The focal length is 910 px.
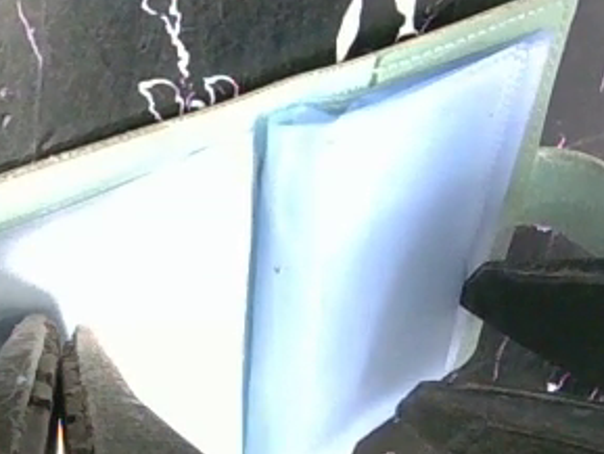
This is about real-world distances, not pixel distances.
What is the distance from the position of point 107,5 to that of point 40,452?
6.3 centimetres

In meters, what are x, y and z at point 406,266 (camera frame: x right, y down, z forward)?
(0.021, 0.008, 0.202)

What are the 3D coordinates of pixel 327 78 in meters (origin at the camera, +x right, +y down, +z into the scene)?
(0.004, -0.026, 0.166)

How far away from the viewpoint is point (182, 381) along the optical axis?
0.580ft

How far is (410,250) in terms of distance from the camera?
0.200m

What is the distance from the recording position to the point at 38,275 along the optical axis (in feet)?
0.459

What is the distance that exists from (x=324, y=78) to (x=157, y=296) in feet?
0.159

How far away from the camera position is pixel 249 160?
0.531 feet

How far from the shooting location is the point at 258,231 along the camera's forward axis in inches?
6.75

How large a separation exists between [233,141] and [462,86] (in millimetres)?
55

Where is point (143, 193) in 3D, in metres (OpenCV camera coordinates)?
(-0.026, -0.006, 0.148)

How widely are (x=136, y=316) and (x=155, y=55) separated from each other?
48 millimetres

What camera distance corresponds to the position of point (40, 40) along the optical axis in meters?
0.122

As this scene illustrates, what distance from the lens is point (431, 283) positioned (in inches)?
8.42

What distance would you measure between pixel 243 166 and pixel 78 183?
34 millimetres

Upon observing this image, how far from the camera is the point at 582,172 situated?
0.251 m

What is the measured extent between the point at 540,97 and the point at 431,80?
0.143 feet

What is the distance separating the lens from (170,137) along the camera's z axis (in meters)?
0.146
